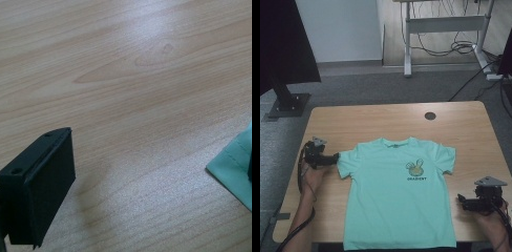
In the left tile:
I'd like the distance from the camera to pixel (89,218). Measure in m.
0.101 m
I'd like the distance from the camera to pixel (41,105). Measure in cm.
13.7 cm
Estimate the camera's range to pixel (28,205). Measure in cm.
6.3 cm
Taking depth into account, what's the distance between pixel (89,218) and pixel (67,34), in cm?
12.8 cm
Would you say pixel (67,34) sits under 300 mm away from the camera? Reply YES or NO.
YES
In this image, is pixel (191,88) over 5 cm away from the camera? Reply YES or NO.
YES
